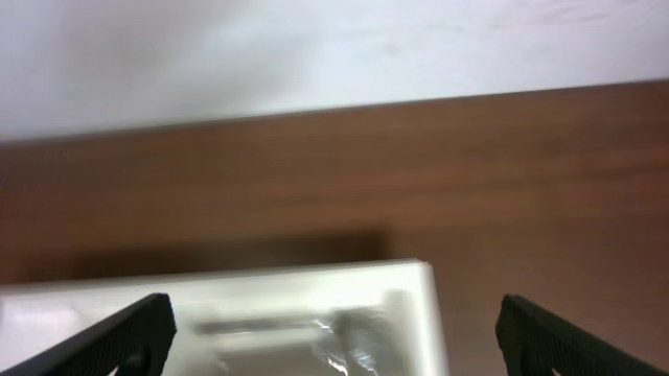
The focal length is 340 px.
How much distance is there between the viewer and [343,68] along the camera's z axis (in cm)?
34.9

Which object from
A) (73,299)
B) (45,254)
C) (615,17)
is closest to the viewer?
(615,17)

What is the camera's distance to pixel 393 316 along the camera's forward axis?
33.2 cm

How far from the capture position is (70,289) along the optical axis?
340 mm

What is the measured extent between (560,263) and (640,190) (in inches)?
4.59

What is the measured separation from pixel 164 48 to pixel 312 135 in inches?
6.89

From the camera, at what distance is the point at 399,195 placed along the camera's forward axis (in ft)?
1.237

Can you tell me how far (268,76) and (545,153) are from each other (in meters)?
0.314

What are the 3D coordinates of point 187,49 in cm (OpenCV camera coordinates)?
(-13.4, -12.8, 31.5)

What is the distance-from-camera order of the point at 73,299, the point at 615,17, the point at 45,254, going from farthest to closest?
the point at 45,254 > the point at 73,299 > the point at 615,17

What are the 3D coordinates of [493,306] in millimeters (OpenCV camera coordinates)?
(163, 120, 338)

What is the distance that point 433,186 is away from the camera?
37.6 centimetres

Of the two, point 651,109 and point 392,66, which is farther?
point 651,109

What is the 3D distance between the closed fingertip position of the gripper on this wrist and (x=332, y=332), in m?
0.273

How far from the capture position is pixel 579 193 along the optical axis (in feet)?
1.170

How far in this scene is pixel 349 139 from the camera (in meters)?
0.400

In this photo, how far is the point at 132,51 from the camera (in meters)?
0.314

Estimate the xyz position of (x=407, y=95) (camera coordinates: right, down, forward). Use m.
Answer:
(0.089, -0.107, 0.397)

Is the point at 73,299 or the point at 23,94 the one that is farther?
the point at 23,94

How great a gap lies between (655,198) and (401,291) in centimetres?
28.5

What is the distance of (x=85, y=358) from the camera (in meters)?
0.063

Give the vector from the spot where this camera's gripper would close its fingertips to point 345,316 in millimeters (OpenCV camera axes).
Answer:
(15, 98, 251)

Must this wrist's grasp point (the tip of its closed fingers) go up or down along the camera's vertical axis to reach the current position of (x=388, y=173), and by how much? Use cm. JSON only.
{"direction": "up", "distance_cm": 4.9}

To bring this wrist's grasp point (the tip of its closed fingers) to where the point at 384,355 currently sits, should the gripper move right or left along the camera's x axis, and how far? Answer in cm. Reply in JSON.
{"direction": "right", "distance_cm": 5.2}

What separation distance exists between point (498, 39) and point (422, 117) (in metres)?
0.113

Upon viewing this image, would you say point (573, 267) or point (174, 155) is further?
point (174, 155)

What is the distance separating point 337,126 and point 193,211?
0.643 ft
